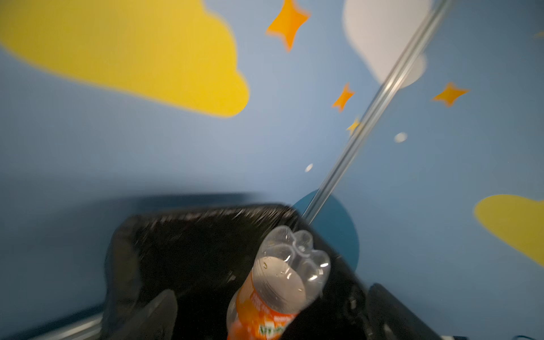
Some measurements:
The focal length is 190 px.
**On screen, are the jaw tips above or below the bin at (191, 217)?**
below

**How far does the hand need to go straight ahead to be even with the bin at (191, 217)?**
16.1 cm

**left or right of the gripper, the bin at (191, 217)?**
left

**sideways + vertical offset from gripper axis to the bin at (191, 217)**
left: 10.6 cm; down: 7.2 cm

